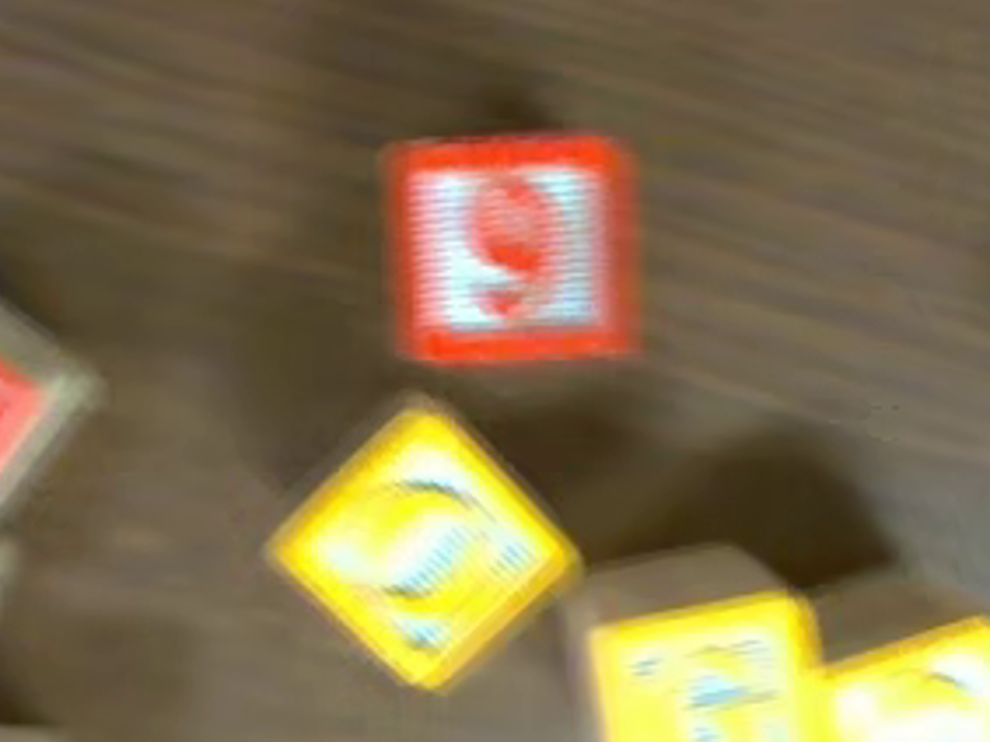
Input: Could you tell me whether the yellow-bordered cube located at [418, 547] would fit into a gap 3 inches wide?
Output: yes
